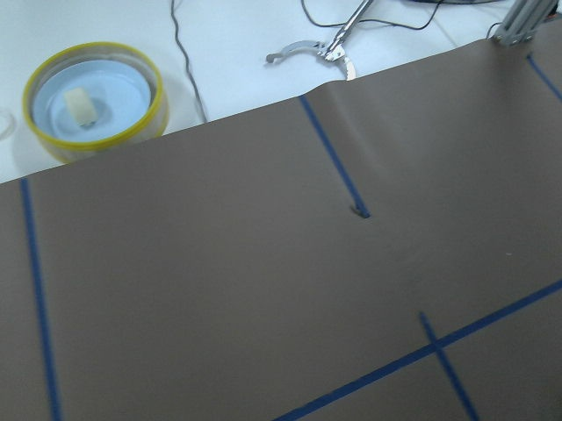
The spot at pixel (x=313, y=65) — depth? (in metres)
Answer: 0.719 m
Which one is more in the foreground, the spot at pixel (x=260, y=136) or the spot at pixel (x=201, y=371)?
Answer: The spot at pixel (x=201, y=371)
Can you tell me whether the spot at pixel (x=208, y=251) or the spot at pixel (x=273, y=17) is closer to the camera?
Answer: The spot at pixel (x=208, y=251)
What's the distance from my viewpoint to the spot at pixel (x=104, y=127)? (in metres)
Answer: 0.572 m
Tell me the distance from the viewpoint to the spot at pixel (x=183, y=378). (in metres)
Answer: 0.435 m
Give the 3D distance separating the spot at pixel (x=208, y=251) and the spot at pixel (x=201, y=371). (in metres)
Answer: 0.137 m
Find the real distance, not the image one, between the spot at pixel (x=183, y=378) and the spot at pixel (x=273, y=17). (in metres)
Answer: 0.655 m
